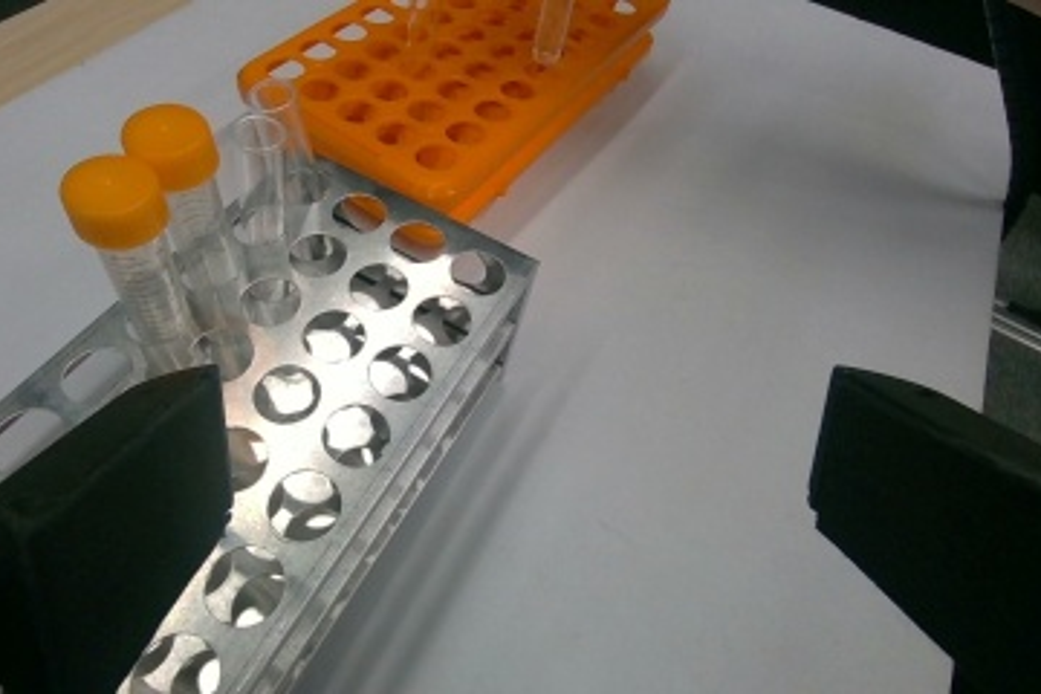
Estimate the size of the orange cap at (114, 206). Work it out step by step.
Actual span ≈ 2.2 cm
Edges: (98, 156), (128, 246)
Span in pixels = √((128 − 98)² + (246 − 156)²) = 95 px
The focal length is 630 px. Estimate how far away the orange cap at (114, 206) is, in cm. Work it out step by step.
Depth = focal length × actual span ÷ span in pixels = 630 × 2.2 ÷ 95 = 14.6 cm
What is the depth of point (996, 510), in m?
0.064
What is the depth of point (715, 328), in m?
0.304
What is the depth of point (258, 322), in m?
0.189
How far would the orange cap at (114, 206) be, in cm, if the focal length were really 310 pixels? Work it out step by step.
Depth = focal length × actual span ÷ span in pixels = 310 × 2.2 ÷ 95 = 7.2 cm
